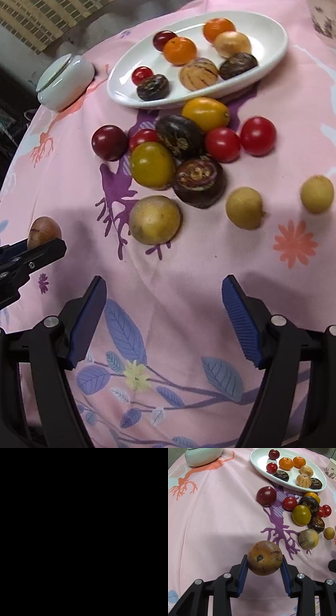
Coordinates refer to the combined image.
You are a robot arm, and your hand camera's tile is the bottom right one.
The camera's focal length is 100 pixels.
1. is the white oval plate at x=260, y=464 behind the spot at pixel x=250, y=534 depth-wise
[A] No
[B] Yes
[B] Yes
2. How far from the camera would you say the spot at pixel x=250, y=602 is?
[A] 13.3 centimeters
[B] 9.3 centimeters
[A] 13.3 centimeters
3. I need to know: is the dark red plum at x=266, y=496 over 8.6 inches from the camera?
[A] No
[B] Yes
[A] No
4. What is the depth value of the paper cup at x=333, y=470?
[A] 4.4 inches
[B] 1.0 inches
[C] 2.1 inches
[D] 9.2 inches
[D] 9.2 inches
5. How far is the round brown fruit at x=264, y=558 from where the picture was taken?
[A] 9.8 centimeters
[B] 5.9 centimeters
[A] 9.8 centimeters
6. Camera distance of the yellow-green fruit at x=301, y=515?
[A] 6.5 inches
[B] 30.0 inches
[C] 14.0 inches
[A] 6.5 inches
